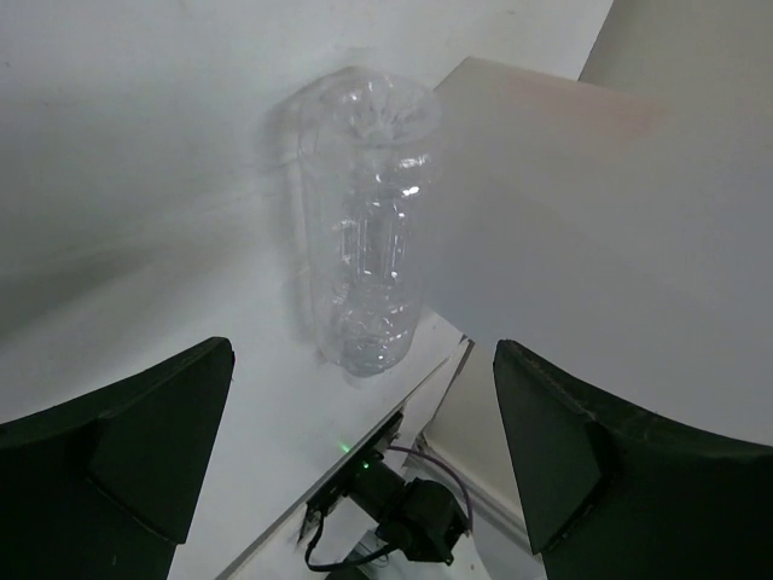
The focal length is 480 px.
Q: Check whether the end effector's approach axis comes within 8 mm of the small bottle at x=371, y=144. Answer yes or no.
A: No
